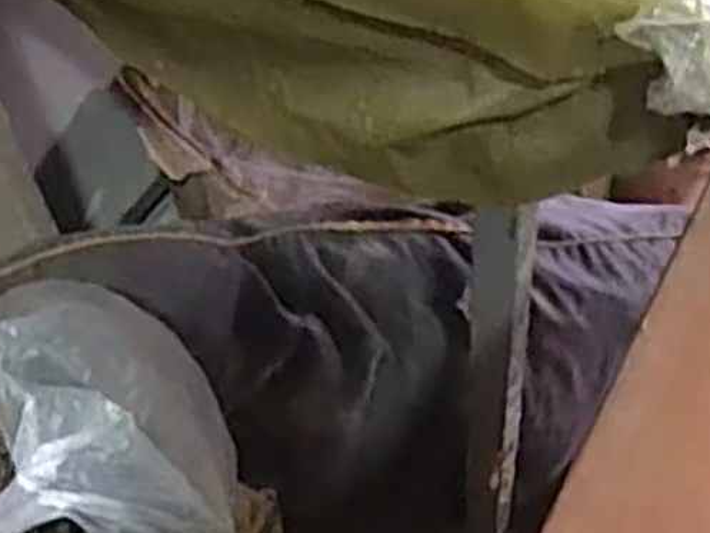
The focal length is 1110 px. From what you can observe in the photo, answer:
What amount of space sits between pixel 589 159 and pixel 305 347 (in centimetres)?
34.9

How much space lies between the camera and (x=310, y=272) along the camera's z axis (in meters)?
0.842

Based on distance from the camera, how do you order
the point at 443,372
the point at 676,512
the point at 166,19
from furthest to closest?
the point at 443,372
the point at 166,19
the point at 676,512

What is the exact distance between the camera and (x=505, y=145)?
55.5cm

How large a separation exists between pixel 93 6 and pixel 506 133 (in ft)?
0.854

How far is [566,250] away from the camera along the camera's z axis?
90.6 cm

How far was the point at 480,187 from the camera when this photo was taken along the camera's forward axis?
1.944 ft

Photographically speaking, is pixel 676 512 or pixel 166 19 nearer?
pixel 676 512

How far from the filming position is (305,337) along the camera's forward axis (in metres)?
0.846

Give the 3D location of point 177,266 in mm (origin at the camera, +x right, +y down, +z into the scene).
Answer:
(-129, 0, 819)

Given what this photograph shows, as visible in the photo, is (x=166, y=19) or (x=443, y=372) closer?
(x=166, y=19)

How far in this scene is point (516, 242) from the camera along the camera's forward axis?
63.0cm

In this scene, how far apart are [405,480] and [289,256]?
20.0 centimetres

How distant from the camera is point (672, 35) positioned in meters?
0.437

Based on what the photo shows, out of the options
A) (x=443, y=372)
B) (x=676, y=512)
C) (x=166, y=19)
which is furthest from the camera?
(x=443, y=372)

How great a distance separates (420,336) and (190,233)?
194 millimetres

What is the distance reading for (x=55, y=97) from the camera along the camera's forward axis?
107.4 cm

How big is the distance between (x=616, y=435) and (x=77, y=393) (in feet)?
0.649

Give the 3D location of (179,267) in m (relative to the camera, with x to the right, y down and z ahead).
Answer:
(-0.128, 0.001, 0.819)

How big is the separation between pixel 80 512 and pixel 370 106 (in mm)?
278

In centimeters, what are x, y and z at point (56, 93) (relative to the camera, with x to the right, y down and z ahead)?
(-28.6, -16.7, 107.6)

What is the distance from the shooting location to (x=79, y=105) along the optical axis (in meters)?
1.114
